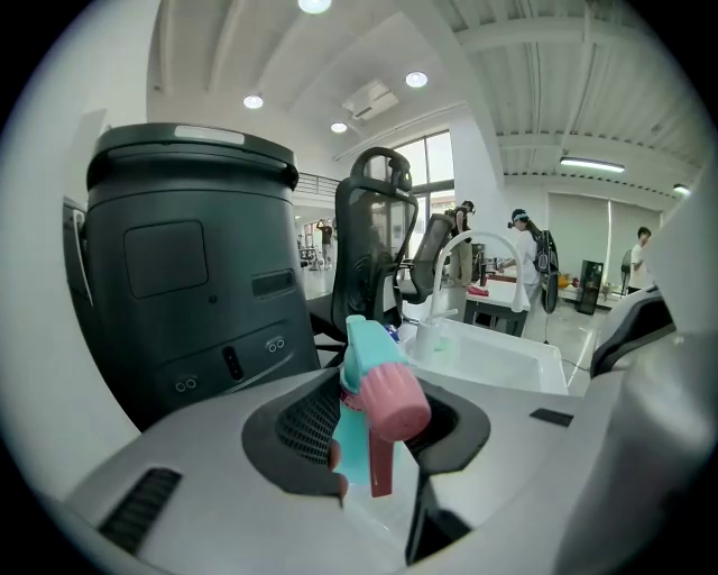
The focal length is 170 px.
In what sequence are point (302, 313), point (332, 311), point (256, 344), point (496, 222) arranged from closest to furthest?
point (256, 344) < point (302, 313) < point (332, 311) < point (496, 222)

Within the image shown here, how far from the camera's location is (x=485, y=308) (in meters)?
0.94

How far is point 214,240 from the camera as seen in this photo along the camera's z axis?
0.27 meters

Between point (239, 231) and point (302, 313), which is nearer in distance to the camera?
point (239, 231)

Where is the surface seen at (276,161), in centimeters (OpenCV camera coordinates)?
(-18.5, -27.8, 30.1)

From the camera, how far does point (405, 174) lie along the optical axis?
59.4cm

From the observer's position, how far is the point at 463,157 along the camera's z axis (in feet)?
11.20

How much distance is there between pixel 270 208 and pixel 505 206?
16.488 feet

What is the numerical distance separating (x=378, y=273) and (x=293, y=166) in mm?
507

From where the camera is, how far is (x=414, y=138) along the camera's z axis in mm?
4206

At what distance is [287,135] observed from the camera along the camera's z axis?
398.2 cm

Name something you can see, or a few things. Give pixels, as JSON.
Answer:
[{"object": "teal plastic spray bottle", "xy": [357, 448]}]

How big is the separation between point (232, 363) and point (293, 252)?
320mm

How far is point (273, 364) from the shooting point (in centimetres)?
39.7

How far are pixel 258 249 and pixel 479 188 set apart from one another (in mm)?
5118

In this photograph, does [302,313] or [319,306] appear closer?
[302,313]

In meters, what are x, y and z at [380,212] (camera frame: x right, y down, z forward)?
(0.080, -0.289, 0.626)

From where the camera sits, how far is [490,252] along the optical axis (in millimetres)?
3548
